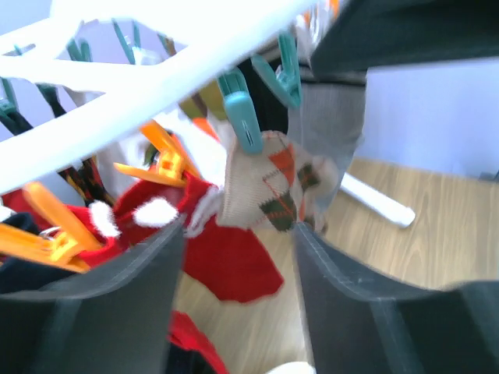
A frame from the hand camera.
How far ahead of the fingertips is the teal clip @ <241, 118>, measured along the gripper's pointing direction? In meters, please. Number only. 0.06
